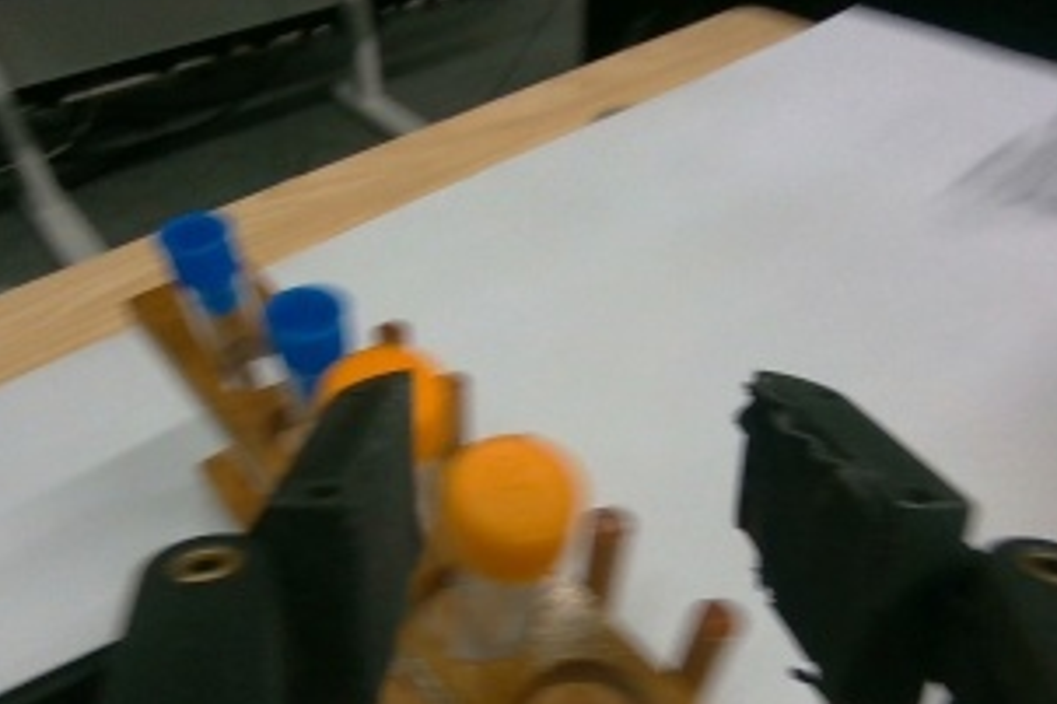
Jaw opening for the orange-capped tube at (505, 520)?
0.016 m
i need the depth for the orange-capped tube at (505, 520)
A) 0.074 m
B) 0.111 m
B
